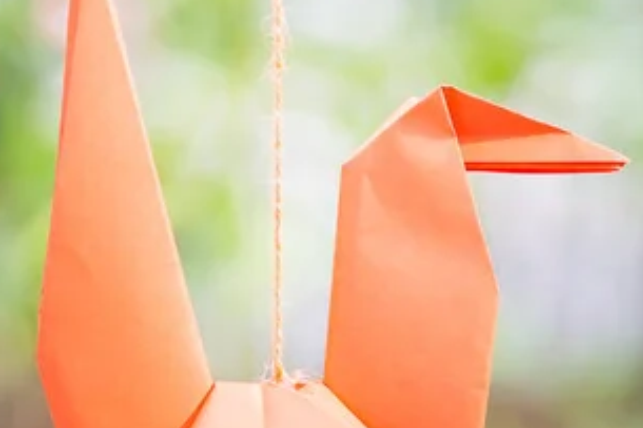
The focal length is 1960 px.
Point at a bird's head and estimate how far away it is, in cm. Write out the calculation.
Pixel: (521, 142)
Opposite edges: (452, 121), (622, 167)
Apparent span = sqrt((622 - 452)^2 + (167 - 121)^2) = 176 px
True span ≈ 2.5 cm
Distance = focal length * true span / apparent span = 1960 * 2.5 / 176 = 27.8 cm
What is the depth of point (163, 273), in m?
0.262
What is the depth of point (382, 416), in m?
0.268
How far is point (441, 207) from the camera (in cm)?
27.5
